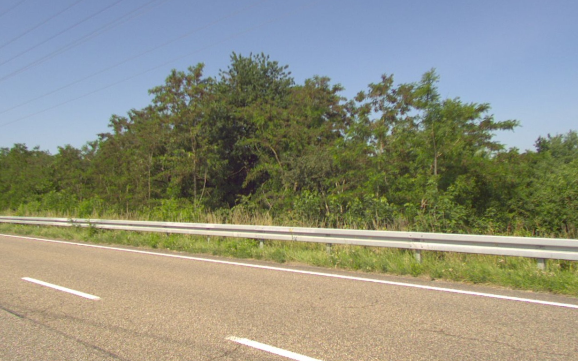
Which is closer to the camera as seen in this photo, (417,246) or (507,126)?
(417,246)

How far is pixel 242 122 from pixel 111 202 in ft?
41.5

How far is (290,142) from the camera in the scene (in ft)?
82.3

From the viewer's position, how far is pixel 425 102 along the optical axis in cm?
1575

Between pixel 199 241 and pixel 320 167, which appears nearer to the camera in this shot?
pixel 199 241

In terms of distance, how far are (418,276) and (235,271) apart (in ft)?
11.5

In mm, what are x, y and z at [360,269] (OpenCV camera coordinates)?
(1358, 1656, 9051)

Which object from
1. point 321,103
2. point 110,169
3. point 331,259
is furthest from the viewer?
point 110,169

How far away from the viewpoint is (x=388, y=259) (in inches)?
356

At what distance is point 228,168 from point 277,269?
20.4m

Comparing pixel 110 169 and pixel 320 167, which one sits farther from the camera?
pixel 110 169

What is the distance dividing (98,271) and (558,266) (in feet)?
27.4

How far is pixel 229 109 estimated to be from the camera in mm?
27074

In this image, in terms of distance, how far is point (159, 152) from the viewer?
113 feet

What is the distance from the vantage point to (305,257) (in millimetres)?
10183

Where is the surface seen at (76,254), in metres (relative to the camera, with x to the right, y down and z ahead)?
(-6.00, 2.04, 12.72)

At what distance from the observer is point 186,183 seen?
3238 cm

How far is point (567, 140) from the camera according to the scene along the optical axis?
2000 inches

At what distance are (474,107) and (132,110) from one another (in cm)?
2409

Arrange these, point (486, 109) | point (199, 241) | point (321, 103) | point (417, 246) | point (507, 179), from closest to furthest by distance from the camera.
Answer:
1. point (417, 246)
2. point (199, 241)
3. point (507, 179)
4. point (486, 109)
5. point (321, 103)

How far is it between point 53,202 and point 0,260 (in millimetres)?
20196

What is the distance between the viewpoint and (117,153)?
34.9 metres

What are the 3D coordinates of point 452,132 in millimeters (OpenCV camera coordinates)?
(5155, -1485, 15410)
